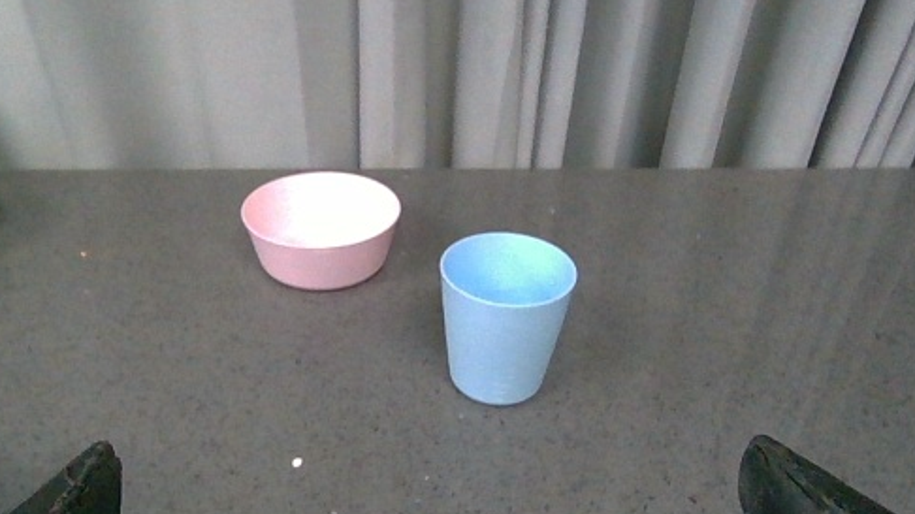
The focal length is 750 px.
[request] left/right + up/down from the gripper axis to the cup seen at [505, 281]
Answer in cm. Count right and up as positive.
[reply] 7.9, -16.2
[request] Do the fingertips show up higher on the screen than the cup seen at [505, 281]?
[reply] no
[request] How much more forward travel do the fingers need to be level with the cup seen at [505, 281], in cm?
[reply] 33.7
